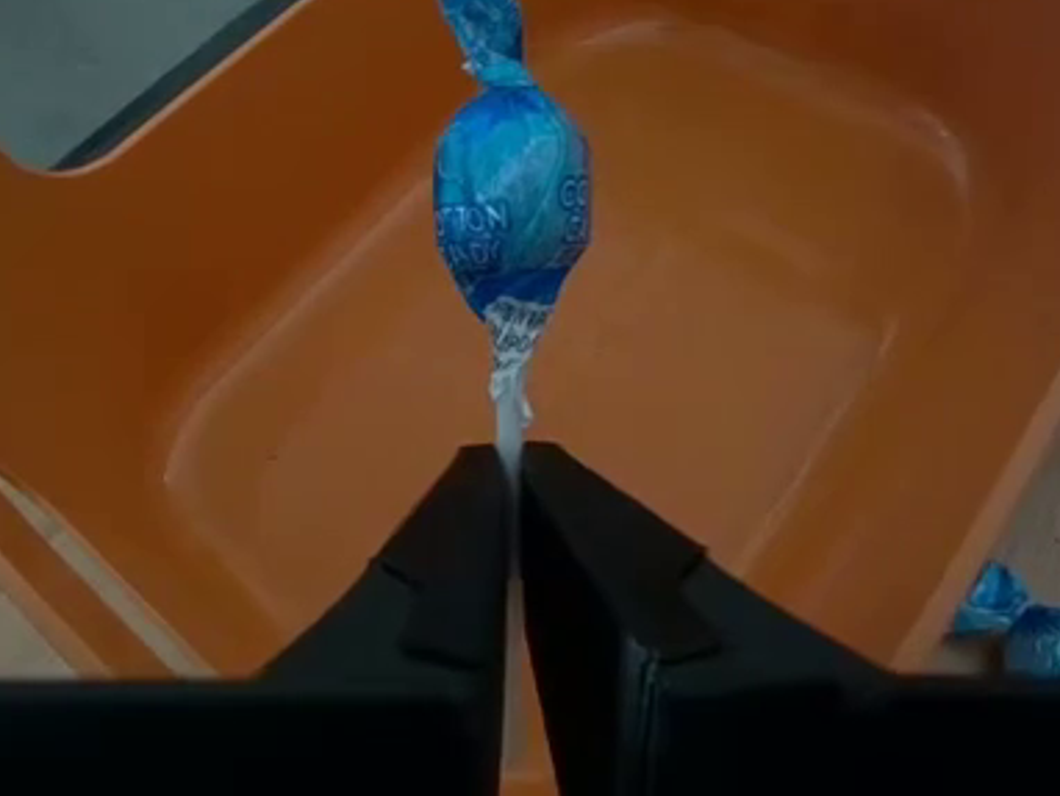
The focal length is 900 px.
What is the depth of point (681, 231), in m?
0.268
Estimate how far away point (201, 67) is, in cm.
164.4
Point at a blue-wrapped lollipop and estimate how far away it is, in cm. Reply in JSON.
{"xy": [511, 153], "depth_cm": 10.1}
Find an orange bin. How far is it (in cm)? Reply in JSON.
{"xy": [894, 42], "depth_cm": 26.7}
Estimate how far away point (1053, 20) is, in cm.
22.8
